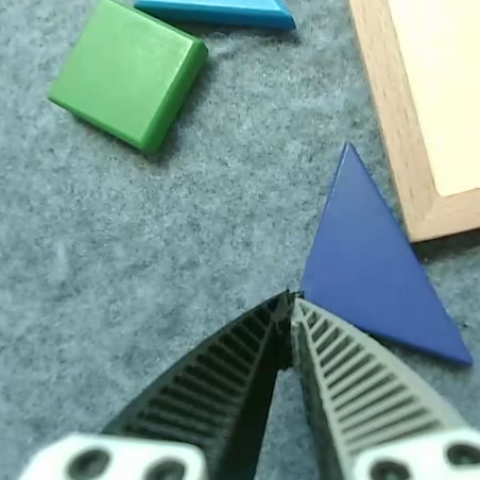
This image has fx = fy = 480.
To spot the blue triangle at pixel 364,275 near the beginning of an edge-to-edge sweep of the photo, should the sweep begin at the right or left edge?
right
Suppose the green square at pixel 129,73 and the blue triangle at pixel 364,275 swapped positions. From the camera's view, which side of the green square at pixel 129,73 would the blue triangle at pixel 364,275 sit on, left or right?
left
If someone viewed this photo upside down, would the blue triangle at pixel 364,275 look lower than the green square at pixel 129,73 to them?
no
